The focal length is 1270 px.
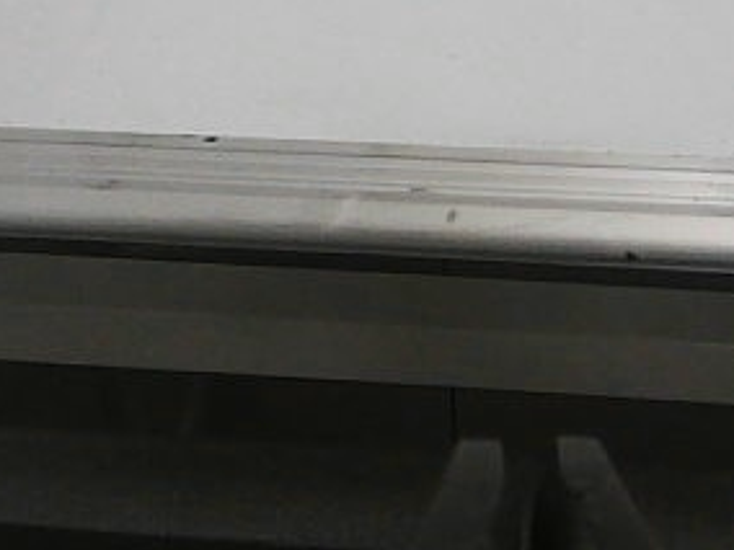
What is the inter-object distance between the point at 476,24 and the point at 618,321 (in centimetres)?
6.4

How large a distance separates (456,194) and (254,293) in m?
0.047

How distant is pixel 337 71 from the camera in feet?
0.806

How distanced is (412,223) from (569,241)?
30 millimetres

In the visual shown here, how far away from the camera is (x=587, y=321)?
0.248 meters

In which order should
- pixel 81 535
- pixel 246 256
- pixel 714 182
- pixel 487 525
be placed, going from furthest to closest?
pixel 81 535 > pixel 246 256 > pixel 714 182 > pixel 487 525

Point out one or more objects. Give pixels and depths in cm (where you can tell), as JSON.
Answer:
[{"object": "grey rail", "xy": [528, 202], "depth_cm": 23.7}, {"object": "dark cabinet", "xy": [11, 453]}]

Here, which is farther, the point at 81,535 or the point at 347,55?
the point at 81,535

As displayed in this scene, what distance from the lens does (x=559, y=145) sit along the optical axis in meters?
0.238

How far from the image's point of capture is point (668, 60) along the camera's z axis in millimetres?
232

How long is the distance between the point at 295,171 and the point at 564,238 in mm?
54

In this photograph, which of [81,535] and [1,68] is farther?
[81,535]

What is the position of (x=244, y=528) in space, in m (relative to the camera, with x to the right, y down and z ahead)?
(-0.032, 0.067, 0.356)

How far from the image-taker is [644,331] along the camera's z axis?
9.79 inches

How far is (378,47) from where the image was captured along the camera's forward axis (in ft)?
0.799

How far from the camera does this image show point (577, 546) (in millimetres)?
92

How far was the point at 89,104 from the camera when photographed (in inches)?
10.10

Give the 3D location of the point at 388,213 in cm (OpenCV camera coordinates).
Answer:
(0.4, -1.2, 24.2)
